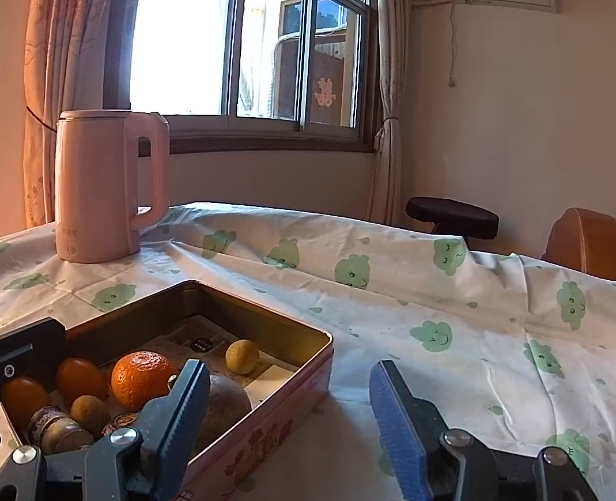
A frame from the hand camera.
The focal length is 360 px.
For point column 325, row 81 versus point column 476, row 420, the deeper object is point column 325, row 81.
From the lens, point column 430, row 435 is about 7.4 centimetres away.
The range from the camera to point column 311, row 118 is 197.2 centimetres.
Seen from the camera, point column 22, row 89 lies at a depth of 70.9 centimetres.
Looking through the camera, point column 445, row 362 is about 28.4 centimetres away.
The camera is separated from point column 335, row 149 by 202.2 centimetres.
